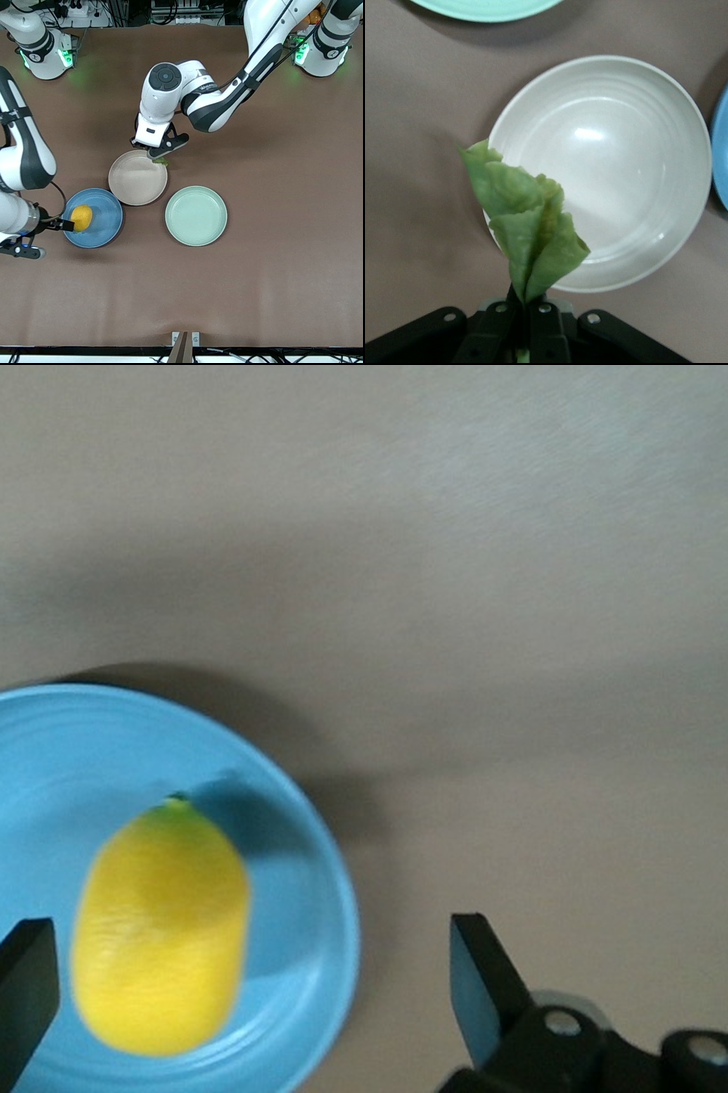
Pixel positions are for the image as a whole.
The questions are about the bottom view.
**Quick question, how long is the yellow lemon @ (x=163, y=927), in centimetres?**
close to 8.6 cm

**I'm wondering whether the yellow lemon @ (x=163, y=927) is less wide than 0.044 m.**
No.

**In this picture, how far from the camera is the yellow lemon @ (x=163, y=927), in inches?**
Looks like 8.3 in.

